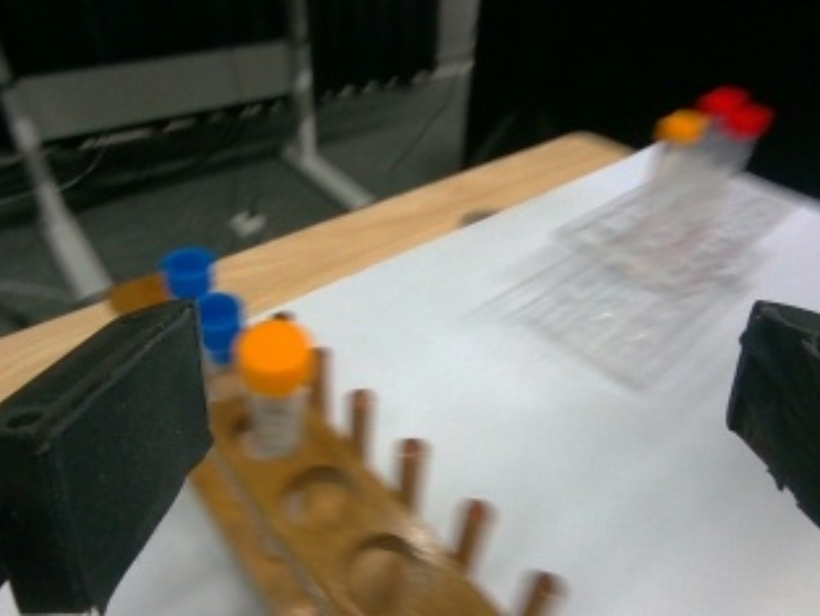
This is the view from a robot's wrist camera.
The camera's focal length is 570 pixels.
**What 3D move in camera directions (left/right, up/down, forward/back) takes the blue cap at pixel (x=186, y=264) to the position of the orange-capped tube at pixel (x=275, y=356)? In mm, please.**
40 millimeters to the right / 28 millimeters down / 38 millimeters back.

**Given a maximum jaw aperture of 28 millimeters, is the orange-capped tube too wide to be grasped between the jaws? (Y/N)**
N.

